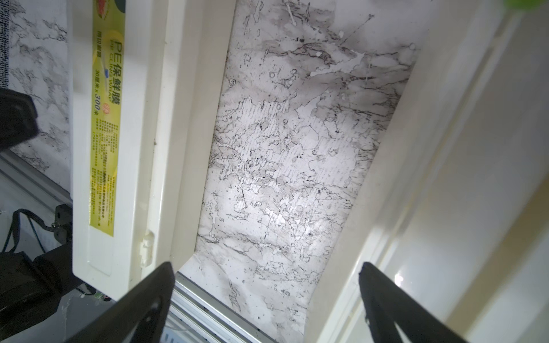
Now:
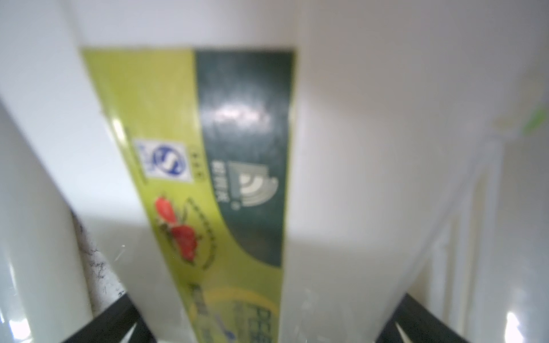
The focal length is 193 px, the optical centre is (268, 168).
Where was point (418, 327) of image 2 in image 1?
on the gripper
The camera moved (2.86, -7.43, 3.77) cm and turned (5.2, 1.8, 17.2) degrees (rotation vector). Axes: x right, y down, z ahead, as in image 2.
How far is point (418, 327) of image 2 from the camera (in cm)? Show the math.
Same point in image 1: it moves with the camera, so can't triangulate
Estimated depth: about 6.4 cm
